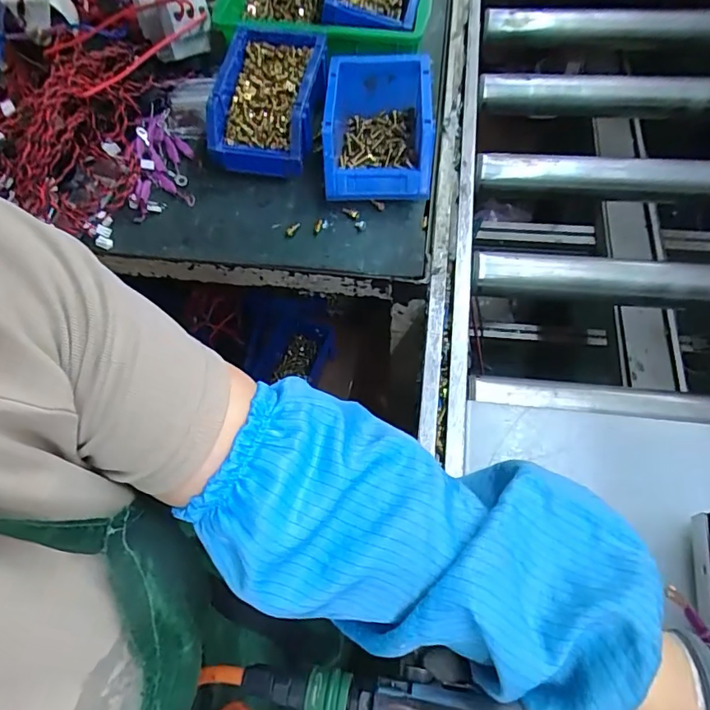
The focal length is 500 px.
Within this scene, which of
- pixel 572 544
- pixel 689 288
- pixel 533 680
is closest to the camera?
pixel 533 680

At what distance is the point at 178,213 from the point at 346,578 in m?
0.432

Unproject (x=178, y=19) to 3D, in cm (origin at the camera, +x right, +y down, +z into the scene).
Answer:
(-19.9, -38.0, 56.9)

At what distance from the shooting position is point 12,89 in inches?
25.51

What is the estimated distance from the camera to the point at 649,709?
0.759ft

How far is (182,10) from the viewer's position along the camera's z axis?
0.565m

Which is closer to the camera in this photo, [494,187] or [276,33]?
[276,33]

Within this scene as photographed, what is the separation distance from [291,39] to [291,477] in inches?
20.39

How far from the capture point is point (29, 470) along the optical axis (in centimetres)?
18.3

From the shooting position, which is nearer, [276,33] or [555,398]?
[555,398]

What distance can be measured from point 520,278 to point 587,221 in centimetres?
43.1

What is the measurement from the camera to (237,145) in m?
0.532

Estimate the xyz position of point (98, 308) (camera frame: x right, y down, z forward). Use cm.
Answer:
(-10.5, -1.9, 20.6)

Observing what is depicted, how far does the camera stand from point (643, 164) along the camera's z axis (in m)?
0.602

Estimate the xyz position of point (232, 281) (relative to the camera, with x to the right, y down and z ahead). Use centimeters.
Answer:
(-12.8, -7.7, 52.4)

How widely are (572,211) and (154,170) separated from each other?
0.667 metres

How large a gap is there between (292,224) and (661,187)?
17.35 inches

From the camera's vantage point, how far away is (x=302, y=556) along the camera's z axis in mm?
245

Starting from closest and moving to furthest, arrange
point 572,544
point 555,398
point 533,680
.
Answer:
point 533,680
point 572,544
point 555,398

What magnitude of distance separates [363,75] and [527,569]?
0.502 m

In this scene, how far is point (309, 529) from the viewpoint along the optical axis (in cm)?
23.3

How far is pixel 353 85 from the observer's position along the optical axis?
550 millimetres

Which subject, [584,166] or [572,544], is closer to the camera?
[572,544]
